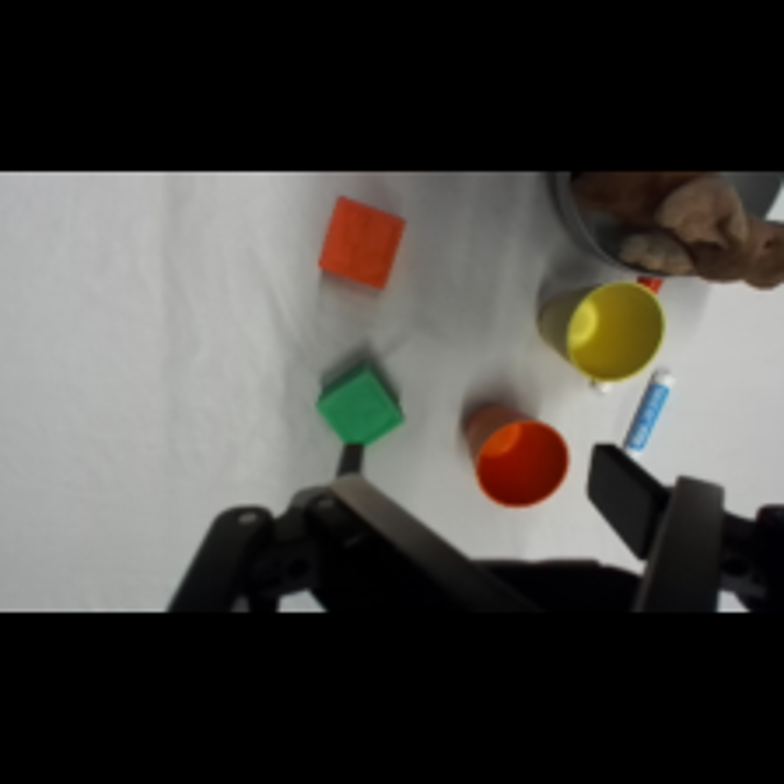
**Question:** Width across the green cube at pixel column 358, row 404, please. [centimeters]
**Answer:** 6.4 centimeters.

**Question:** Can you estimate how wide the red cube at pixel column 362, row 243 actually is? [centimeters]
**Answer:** 5.4 centimeters.

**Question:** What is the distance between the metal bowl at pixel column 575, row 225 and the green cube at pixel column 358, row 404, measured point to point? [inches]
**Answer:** 9.1 inches.

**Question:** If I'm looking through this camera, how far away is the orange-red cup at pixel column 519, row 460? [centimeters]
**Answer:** 41.9 centimeters.

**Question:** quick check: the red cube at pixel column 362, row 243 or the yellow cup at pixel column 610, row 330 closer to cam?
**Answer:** The red cube.

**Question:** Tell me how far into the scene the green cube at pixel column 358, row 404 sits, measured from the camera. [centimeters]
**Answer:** 36.5 centimeters.

